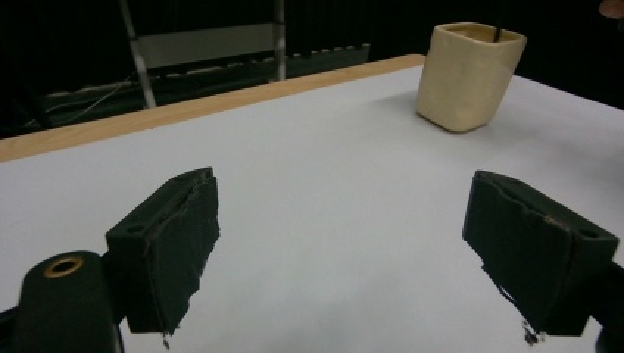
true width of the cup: 0.097m.
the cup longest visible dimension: 0.140m.
